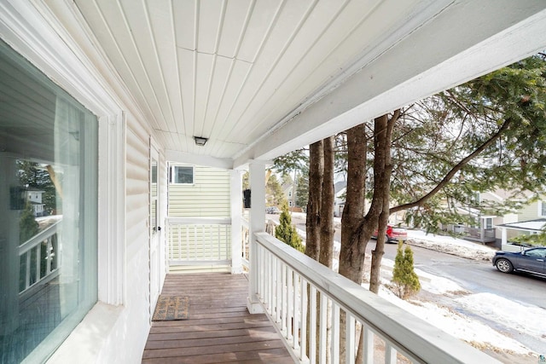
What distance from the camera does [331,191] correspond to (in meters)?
3.48

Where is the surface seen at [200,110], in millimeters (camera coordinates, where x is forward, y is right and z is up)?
(2248, -591, 587)

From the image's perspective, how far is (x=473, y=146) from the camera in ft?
10.2

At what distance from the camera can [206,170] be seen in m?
6.94

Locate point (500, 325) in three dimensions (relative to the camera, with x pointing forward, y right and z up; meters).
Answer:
(5.07, 4.20, -2.65)

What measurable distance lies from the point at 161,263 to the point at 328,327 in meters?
2.78

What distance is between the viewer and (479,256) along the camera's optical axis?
27.7 ft

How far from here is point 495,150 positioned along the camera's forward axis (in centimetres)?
292

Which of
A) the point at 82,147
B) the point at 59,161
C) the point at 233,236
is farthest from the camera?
the point at 233,236

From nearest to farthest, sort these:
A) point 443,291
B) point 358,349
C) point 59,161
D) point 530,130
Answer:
1. point 59,161
2. point 530,130
3. point 358,349
4. point 443,291

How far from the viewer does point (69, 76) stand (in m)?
1.16

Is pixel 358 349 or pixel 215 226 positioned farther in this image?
pixel 215 226

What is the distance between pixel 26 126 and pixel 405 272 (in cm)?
688

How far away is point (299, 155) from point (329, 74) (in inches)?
157

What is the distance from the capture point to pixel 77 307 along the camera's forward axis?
1.40 metres

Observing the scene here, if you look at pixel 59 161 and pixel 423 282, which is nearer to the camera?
pixel 59 161

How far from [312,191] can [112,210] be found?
8.80ft

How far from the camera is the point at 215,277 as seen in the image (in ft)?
16.8

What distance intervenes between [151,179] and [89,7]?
2633mm

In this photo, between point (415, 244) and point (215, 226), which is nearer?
point (215, 226)

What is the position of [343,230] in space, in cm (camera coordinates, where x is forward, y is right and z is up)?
(308, 79, -55)

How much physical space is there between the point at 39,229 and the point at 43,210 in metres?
0.07

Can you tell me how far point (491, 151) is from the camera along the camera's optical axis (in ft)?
9.71
